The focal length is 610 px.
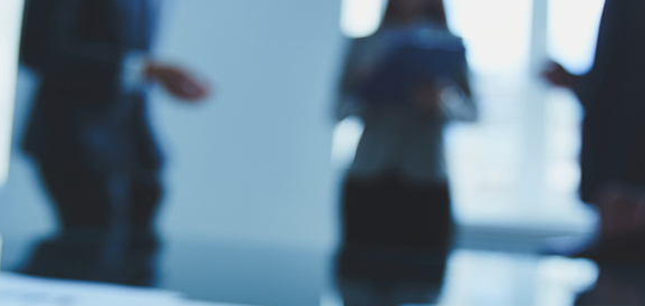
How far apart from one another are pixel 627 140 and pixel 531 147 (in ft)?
4.73

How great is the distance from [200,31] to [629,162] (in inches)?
77.6

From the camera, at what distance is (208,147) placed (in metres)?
2.71

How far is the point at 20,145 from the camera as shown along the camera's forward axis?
47.9 inches

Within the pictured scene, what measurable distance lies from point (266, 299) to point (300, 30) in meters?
2.30

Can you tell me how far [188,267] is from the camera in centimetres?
63

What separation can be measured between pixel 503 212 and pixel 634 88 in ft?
4.83

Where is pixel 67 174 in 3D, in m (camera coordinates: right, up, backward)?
(-0.51, -0.04, -1.22)

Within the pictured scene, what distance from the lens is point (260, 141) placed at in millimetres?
2665

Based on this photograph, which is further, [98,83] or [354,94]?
[354,94]

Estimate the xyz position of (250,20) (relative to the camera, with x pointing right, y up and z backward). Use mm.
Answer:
(-321, 587, -2707)

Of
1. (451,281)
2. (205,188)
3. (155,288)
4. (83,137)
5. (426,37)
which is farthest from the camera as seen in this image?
(205,188)

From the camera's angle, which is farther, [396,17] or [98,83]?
[396,17]

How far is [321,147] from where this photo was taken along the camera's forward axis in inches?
104

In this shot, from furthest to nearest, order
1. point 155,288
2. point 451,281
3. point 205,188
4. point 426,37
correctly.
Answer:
point 205,188
point 426,37
point 451,281
point 155,288

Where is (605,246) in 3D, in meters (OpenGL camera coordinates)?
(0.56, -0.18, -1.23)

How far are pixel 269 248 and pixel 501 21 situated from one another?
6.96 ft

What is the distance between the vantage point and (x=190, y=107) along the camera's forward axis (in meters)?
2.73

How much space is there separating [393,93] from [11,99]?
222 centimetres

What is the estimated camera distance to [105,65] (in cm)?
122

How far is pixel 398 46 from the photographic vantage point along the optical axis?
155 centimetres

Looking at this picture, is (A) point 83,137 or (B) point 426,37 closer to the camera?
(A) point 83,137

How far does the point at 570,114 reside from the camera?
2.75 metres
